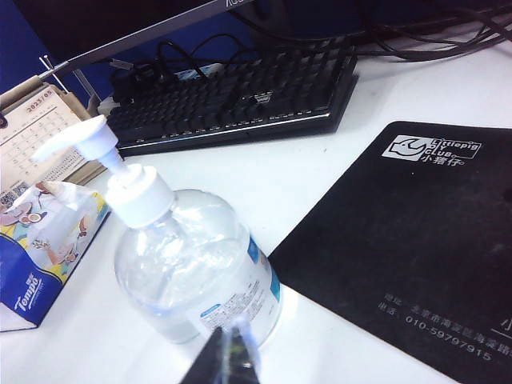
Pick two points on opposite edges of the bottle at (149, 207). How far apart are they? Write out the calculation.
Real span ≈ 13.2 cm
Opposite edges: (89, 119), (228, 323)
Span in pixels = √((228 − 89)² + (323 − 119)²) = 247 px
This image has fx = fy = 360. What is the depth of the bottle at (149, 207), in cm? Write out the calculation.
Distance from the camera = focal length × real span ÷ span in pixels = 360 × 13.2 ÷ 247 = 19.2 cm
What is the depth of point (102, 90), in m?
0.804
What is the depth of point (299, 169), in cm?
36.9
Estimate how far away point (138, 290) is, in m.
0.197
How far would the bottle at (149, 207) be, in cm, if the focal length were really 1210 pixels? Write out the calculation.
Distance from the camera = focal length × real span ÷ span in pixels = 1210 × 13.2 ÷ 247 = 64.7 cm
